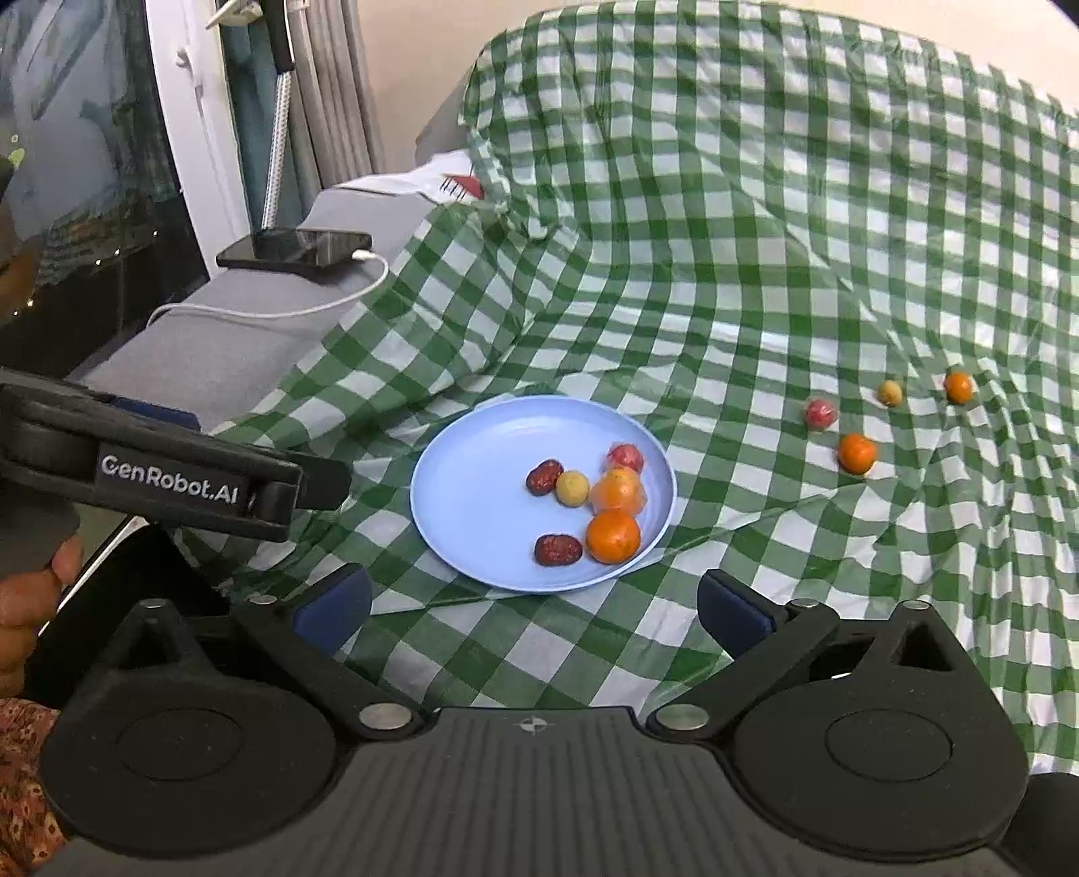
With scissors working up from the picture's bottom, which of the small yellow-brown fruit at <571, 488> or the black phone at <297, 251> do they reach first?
the small yellow-brown fruit
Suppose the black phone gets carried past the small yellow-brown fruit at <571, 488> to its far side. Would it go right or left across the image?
right
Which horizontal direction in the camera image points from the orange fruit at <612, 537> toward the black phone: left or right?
left
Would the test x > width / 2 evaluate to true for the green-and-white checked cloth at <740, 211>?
yes
